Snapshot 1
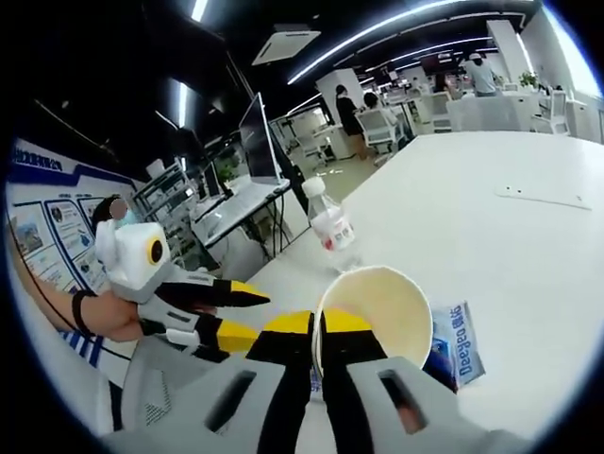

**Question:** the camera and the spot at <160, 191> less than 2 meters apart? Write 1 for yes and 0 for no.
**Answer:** 0

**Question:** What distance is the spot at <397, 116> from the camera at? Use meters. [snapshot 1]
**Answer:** ~2.82 meters

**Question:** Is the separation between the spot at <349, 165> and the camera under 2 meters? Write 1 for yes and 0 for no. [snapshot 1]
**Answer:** 0

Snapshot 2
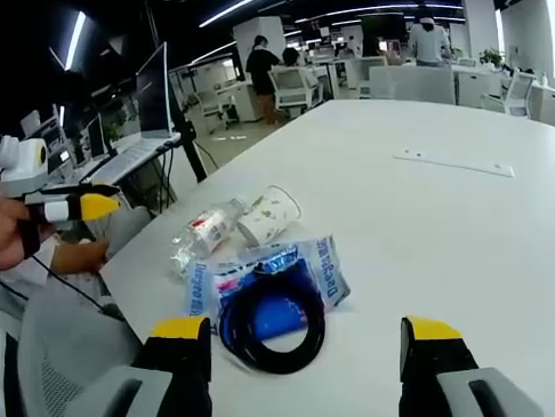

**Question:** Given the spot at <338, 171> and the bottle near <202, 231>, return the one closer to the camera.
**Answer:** the bottle near <202, 231>

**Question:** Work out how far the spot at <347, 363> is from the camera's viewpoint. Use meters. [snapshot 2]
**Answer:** ~0.19 meters

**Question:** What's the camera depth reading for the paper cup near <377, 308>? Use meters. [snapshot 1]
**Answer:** ~0.11 meters

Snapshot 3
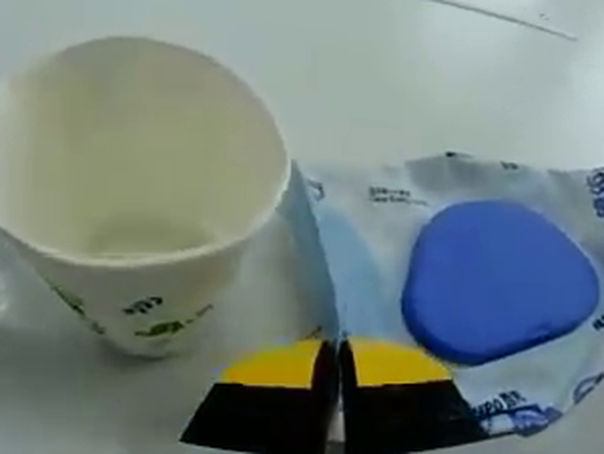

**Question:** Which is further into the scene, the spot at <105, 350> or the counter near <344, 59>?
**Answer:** the counter near <344, 59>

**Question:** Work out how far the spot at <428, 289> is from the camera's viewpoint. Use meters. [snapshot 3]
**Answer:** ~0.16 meters

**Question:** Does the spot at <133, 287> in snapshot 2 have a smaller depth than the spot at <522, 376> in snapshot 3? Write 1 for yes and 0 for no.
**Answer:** 0

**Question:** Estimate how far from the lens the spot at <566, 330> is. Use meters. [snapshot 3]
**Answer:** ~0.16 meters

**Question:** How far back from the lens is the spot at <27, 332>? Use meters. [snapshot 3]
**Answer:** ~0.12 meters

